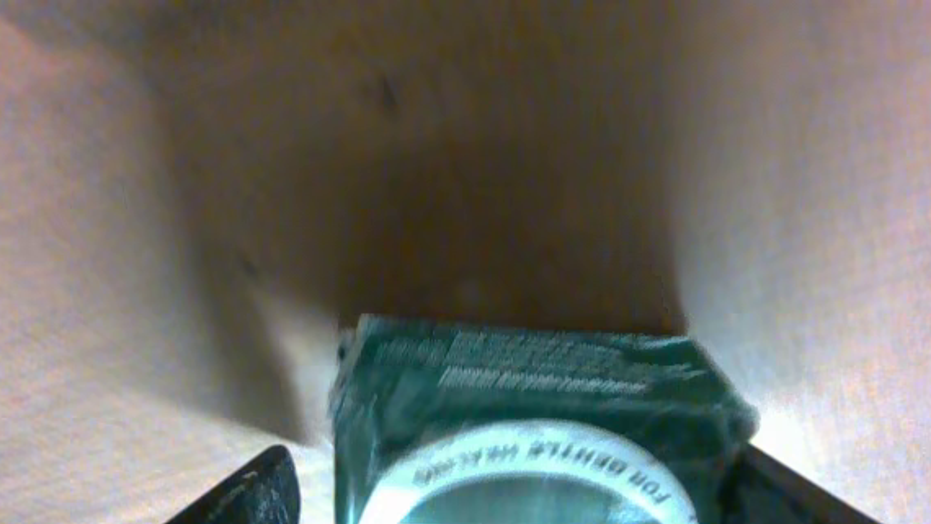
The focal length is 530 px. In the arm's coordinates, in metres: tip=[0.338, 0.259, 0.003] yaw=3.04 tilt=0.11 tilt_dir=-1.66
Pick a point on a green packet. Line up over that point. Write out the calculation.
Green packet: pixel (541, 446)
Spot straight below the gripper: (482, 486)
Offset right in the picture ~ 0.009 m
Offset up in the picture ~ 0.018 m
Picture right, in the arm's axes = (cos(yaw), sin(yaw)) = (cos(3.04), sin(3.04)) = (-0.995, 0.101)
Picture up, in the arm's axes = (-sin(yaw), cos(yaw)) = (-0.101, -0.995)
Move = offset right * picture right + offset up * picture up = 0.009 * (-0.995, 0.101) + 0.018 * (-0.101, -0.995) = (-0.011, -0.017) m
Target = tip + move = (0.338, 0.259) + (-0.011, -0.017) = (0.327, 0.242) m
Length of the move = sqrt((-0.011)**2 + (-0.017)**2) = 0.02025 m
Lined up already (within 0.02 m)? 0.02025 >= 0.02, so no
